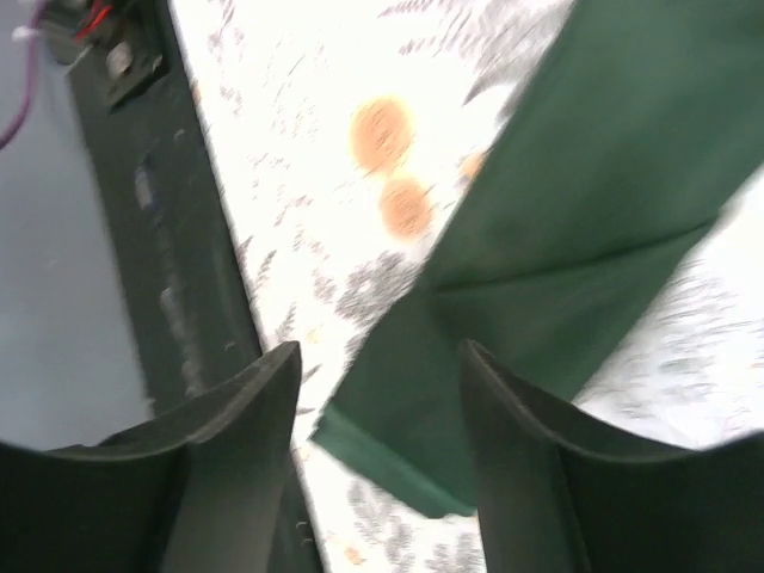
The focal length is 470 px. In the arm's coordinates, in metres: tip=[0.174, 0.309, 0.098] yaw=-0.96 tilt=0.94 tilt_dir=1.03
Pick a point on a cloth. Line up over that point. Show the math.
Cloth: pixel (325, 267)
Spot straight below the gripper: (448, 330)
Offset right in the picture ~ -0.081 m
Offset up in the picture ~ 0.027 m
Picture right, in the arm's axes = (cos(yaw), sin(yaw)) = (cos(-0.96), sin(-0.96)) = (0.574, -0.819)
Picture up, in the arm's axes = (-sin(yaw), cos(yaw)) = (0.819, 0.574)
Move = offset right * picture right + offset up * picture up = -0.081 * (0.574, -0.819) + 0.027 * (0.819, 0.574) = (-0.024, 0.082) m
Target = tip + move = (0.174, 0.309) + (-0.024, 0.082) = (0.150, 0.391) m
Length of the move = sqrt((-0.024)**2 + 0.082**2) = 0.085 m
Lined up to begin with (within 0.02 m)? 0.085 >= 0.02, so no
